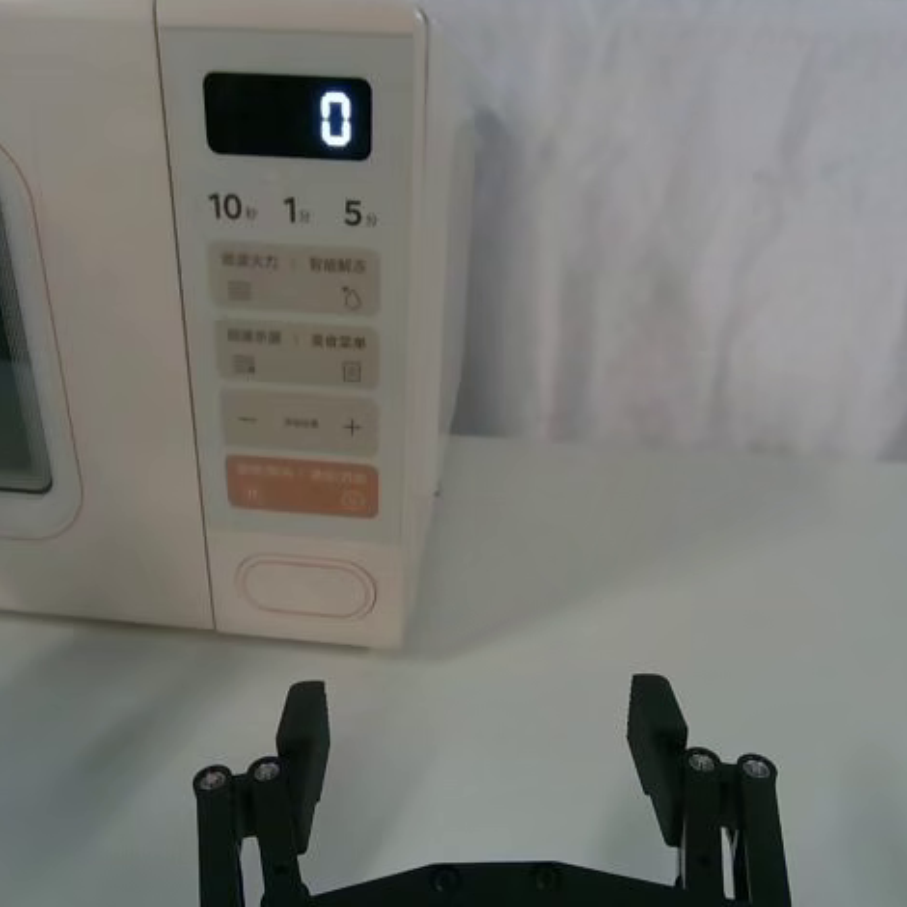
Along whichever side is longest, how long is the digital display? Round it.
about 5 centimetres

What is the distance between the camera and the orange bar-shaped key? Round it.
about 29 centimetres

Point to the large cream pill-shaped button, then give the depth in centimetres.
[303, 587], 31 centimetres

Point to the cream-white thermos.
I don't see any cream-white thermos in this image.

